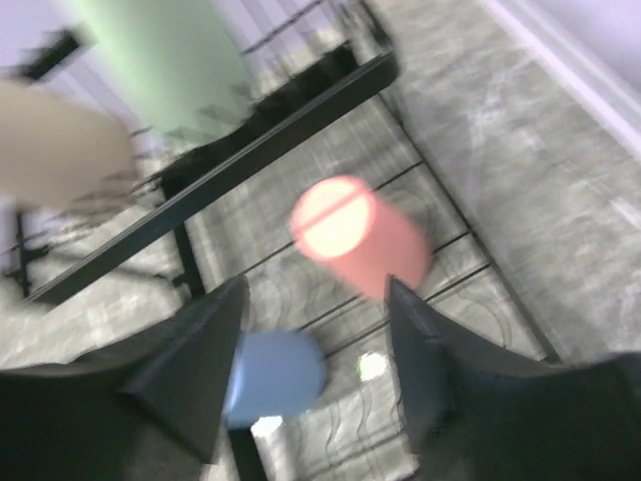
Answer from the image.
Which of these is nearer to the robot's fingertips: the dish rack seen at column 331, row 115 or the pink cup seen at column 355, row 234?
The dish rack
how far left-right is the blue cup seen at column 278, row 371 relative to the hand
In centimeters, please. Say it as you would aloud.
Left four centimetres
Would the blue cup seen at column 278, row 371 remain out ahead of the end effector after it moves 2 centimetres forward?
Yes
